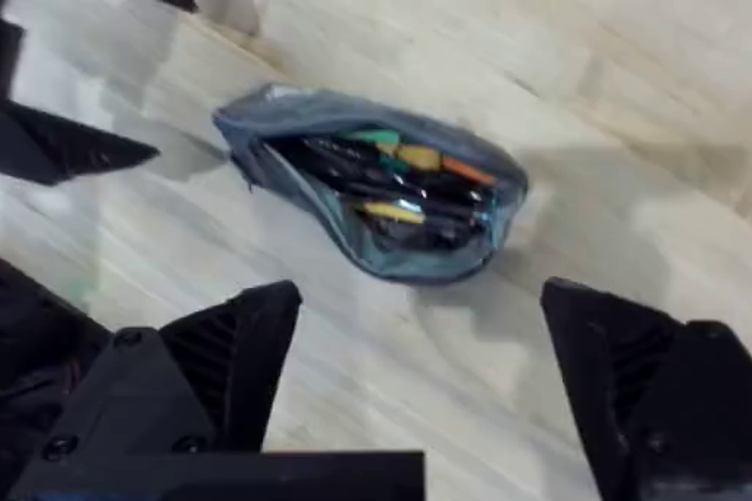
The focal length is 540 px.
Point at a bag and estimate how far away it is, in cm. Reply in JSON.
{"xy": [366, 184], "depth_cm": 41.0}
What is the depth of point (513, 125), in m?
0.414
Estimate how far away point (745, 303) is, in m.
0.406
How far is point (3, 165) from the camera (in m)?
0.328
